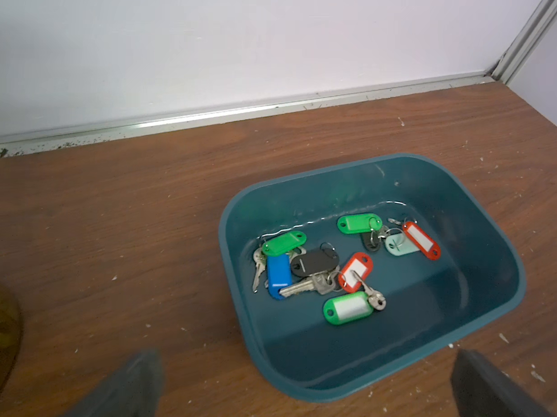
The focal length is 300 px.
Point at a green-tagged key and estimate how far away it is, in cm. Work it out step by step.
Position in the image: (289, 241)
Opposite edges: (264, 253), (304, 233)
Size in pixels = √((304 - 264)² + (253 - 233)²) = 45 px
Physical size ≈ 4.7 cm
Distance = focal length · physical size / size in pixels = 300 · 4.7 / 45 = 31.3 cm
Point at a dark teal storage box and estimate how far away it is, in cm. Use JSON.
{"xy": [319, 361], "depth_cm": 25.4}
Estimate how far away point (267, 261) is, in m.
0.293
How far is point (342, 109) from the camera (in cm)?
47.9
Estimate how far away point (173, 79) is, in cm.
39.4
